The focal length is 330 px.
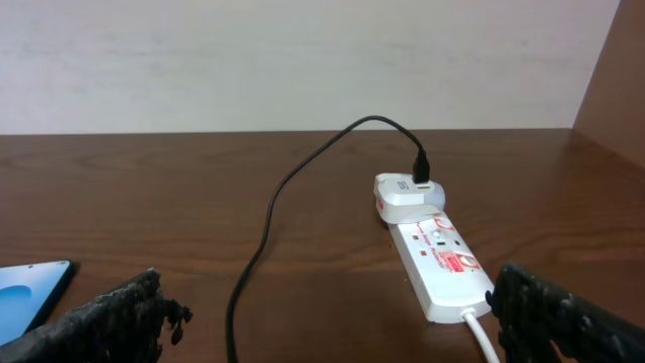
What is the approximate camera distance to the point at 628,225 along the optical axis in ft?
1.308

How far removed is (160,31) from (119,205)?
11.29 inches

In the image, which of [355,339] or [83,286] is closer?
[355,339]

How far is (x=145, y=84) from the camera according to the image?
55.6 cm

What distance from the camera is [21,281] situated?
300 millimetres

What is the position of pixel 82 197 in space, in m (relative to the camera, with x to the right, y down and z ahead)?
(-0.319, 0.021, 0.431)

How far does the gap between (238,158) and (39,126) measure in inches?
14.89

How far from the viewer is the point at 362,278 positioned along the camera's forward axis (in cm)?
32.2

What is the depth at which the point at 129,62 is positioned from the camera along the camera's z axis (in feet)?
1.759

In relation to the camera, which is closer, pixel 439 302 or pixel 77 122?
pixel 439 302

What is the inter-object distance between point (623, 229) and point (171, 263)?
1.700 feet

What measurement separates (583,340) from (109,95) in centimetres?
67.4

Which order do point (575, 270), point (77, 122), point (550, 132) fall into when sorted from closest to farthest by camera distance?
point (575, 270) < point (77, 122) < point (550, 132)

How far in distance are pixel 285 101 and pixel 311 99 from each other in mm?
48

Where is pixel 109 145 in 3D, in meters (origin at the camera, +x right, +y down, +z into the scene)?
(-0.369, -0.062, 0.562)

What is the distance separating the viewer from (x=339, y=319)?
281 mm

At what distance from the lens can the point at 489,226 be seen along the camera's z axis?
0.394 m

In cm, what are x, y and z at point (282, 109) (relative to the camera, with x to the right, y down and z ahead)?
(-7.3, -13.2, 60.0)

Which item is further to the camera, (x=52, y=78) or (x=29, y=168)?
(x=52, y=78)

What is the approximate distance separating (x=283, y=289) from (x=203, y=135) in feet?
1.286

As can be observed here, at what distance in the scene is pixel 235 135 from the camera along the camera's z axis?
0.604m

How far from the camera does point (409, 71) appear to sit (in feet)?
1.915

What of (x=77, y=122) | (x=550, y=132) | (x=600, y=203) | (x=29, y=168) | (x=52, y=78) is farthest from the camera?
(x=550, y=132)
